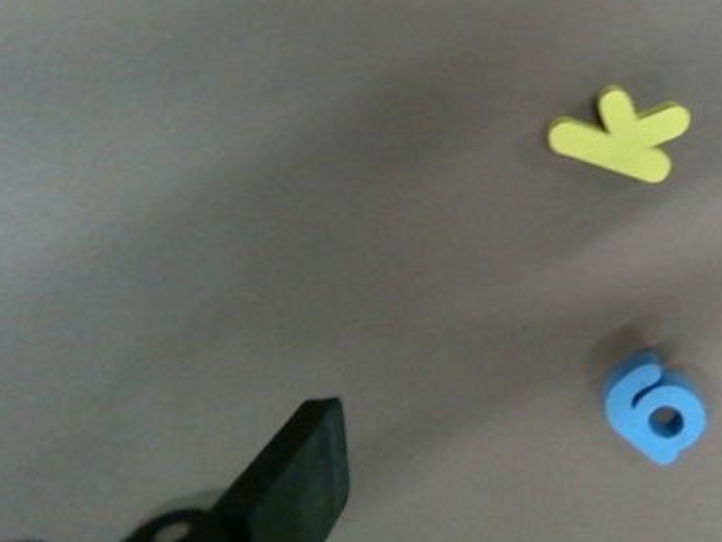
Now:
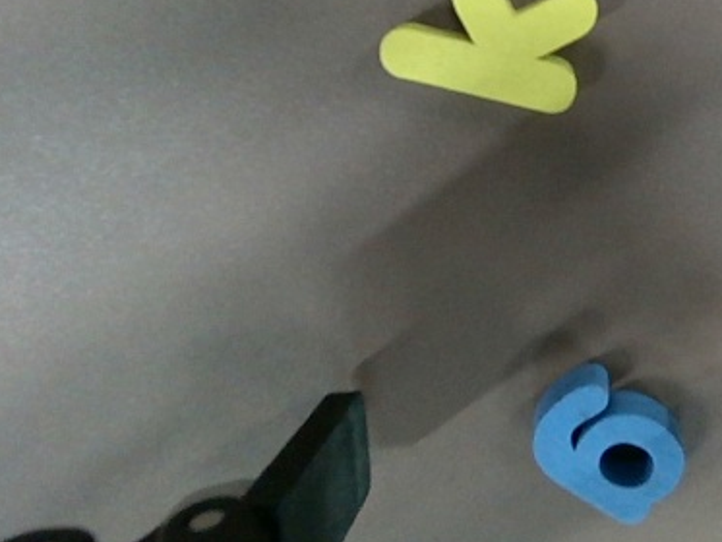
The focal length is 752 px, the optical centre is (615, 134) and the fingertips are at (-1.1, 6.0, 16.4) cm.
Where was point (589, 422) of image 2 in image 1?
[645, 391]
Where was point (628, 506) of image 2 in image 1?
[662, 451]
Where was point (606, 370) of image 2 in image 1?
[657, 355]
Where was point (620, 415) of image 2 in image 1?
[666, 386]
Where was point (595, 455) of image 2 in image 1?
[646, 414]
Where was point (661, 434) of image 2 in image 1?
[692, 401]
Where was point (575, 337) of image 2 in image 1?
[640, 331]
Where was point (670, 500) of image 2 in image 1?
[693, 448]
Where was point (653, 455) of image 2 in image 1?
[685, 416]
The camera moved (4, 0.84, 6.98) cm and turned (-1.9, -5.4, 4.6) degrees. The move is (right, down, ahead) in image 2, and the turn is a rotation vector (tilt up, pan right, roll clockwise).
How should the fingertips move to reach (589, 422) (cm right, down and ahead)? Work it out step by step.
Match in image 1: (645, 391)
Lens distortion: small
Corrected for the turn = (645, 391) rotated by (1.9, 5.4, -4.6) degrees = (735, 360)
Parallax in x = 735 - 589 = 146 px
Pixels from centre = 735 - 615 = 120 px
Depth = (focal length * move right - pixels from centre * move ahead) / parallax = (752 * 4 - 120 * 6.98) / 146 = (3008 - 837.6) / 146 = 2170.4 / 146 = 14.9 cm
Right of the camera = (x - centre x) * depth / focal length = (589 - 615) * 14.9 / 752 = -0.5 cm
Down from the camera = (y - centre y) * depth / focal length = (422 - 134) * 14.9 / 752 = 5.7 cm
Offset = (right, down, depth) - fingertips = (-0.5, 5.7, 14.9) - (-1.1, 6.0, 16.4) = (0.6, -0.3, -1.5) cm
If I closed now, would that point be between the fingertips? yes
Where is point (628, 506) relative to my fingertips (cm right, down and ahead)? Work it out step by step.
Match in image 1: (662, 451)
Lens distortion: small
Corrected for the turn = (662, 451) rotated by (1.9, 5.4, -4.6) degrees = (757, 418)
Parallax in x = 757 - 628 = 129 px
Pixels from centre = 757 - 615 = 142 px
Depth = (focal length * move right - pixels from centre * move ahead) / parallax = (752 * 4 - 142 * 6.98) / 129 = (3008 - 991.16) / 129 = 2016.84 / 129 = 15.6 cm
Right of the camera = (x - centre x) * depth / focal length = (628 - 615) * 15.6 / 752 = 0.3 cm
Down from the camera = (y - centre y) * depth / focal length = (506 - 134) * 15.6 / 752 = 7.7 cm
Offset = (right, down, depth) - fingertips = (0.3, 7.7, 15.6) - (-1.1, 6.0, 16.4) = (1.4, 1.7, -0.8) cm
If I closed now, would that point be between the fingertips? maybe
